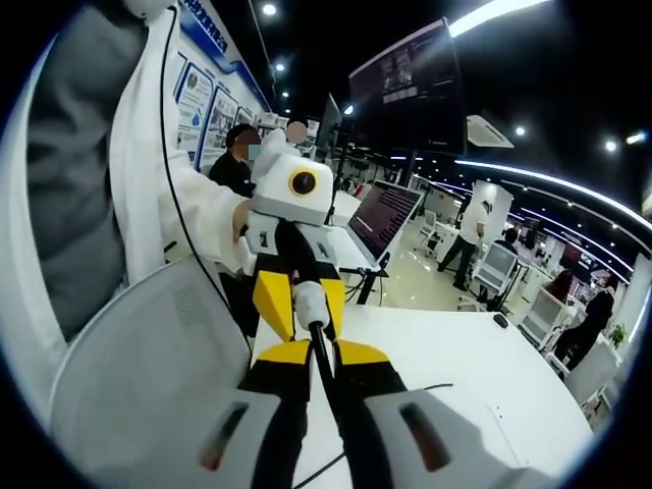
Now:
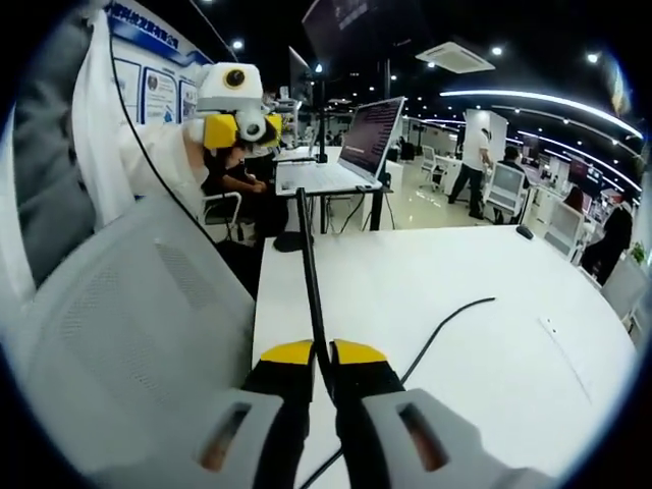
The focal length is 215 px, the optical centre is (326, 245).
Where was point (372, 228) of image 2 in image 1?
[359, 302]
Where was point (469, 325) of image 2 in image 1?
hidden
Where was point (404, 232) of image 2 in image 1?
[390, 310]
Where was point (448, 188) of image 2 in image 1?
[440, 256]
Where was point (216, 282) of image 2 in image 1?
[225, 335]
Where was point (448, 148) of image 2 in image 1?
[450, 213]
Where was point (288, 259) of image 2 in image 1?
hidden
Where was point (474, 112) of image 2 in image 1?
[483, 184]
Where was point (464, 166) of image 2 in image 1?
[459, 238]
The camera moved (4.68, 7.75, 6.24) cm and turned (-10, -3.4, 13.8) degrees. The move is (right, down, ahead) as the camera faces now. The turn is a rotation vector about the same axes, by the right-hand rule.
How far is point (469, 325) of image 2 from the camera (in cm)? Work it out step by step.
In image 1: hidden, so can't triangulate
Depth: about 30.4 cm
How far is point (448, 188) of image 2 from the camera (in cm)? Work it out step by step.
In image 1: (440, 256)
Lens distortion: too large to triangulate
Depth: about 358.9 cm
